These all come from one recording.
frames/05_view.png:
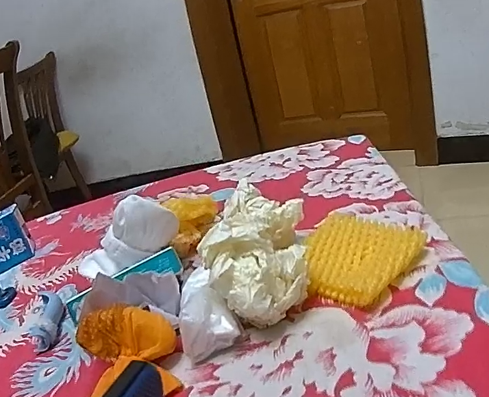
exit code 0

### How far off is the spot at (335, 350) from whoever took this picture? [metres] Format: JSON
{"result_m": 0.22}

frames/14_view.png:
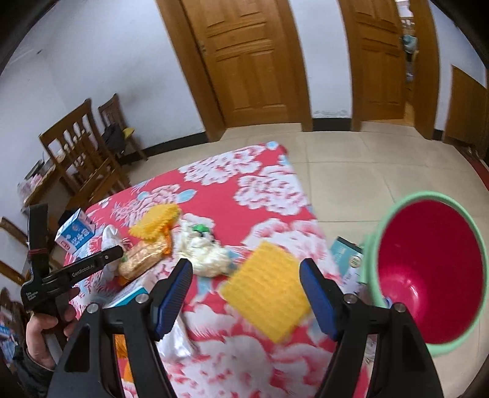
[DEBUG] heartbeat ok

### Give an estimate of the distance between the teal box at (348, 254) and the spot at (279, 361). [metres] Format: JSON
{"result_m": 0.40}

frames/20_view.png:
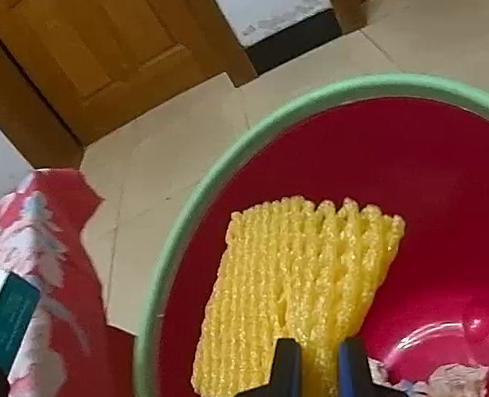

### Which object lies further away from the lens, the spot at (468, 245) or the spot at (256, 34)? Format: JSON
{"result": "spot at (256, 34)"}

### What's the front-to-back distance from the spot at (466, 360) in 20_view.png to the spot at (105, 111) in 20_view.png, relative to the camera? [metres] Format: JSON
{"result_m": 1.61}

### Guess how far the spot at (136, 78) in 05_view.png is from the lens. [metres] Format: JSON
{"result_m": 1.99}

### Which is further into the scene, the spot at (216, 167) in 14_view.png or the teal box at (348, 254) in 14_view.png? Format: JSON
{"result": "teal box at (348, 254) in 14_view.png"}

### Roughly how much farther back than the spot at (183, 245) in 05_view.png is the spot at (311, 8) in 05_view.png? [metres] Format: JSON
{"result_m": 1.45}

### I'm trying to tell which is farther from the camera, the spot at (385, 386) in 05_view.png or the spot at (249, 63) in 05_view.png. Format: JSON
{"result": "spot at (249, 63) in 05_view.png"}

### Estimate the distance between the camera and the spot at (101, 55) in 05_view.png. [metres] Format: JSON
{"result_m": 1.99}

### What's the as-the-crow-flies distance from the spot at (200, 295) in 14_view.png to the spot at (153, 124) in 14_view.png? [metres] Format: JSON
{"result_m": 2.02}

